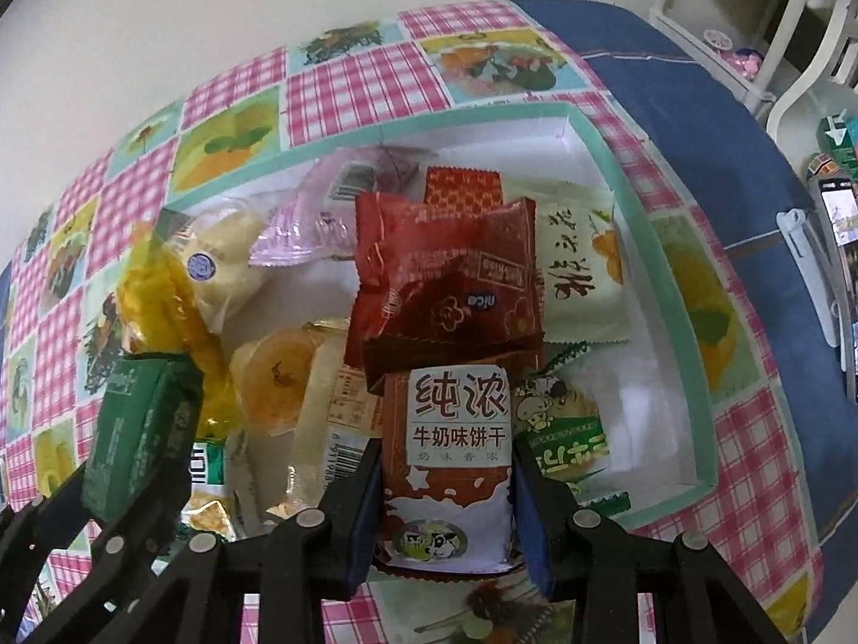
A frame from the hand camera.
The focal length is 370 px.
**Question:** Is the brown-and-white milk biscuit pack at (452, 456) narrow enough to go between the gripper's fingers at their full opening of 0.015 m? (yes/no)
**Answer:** No

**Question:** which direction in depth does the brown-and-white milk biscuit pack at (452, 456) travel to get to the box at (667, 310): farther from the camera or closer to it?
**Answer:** Farther

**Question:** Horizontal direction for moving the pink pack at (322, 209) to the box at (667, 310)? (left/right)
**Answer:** Right

